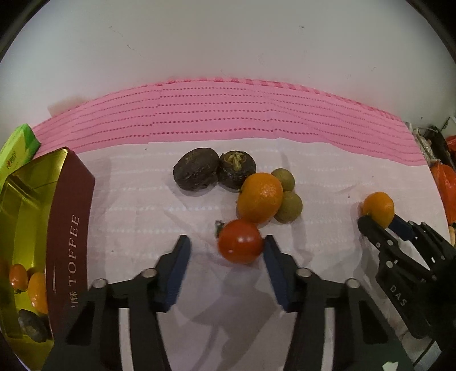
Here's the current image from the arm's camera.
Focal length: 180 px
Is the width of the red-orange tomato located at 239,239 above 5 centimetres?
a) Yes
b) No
b) No
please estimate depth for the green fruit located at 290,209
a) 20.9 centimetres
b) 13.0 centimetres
b) 13.0 centimetres
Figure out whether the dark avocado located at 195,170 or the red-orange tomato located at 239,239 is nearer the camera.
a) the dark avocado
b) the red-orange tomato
b) the red-orange tomato
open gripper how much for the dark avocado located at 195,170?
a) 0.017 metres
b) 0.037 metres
b) 0.037 metres
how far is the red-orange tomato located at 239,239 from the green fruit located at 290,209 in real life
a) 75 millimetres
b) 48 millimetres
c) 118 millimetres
b) 48 millimetres
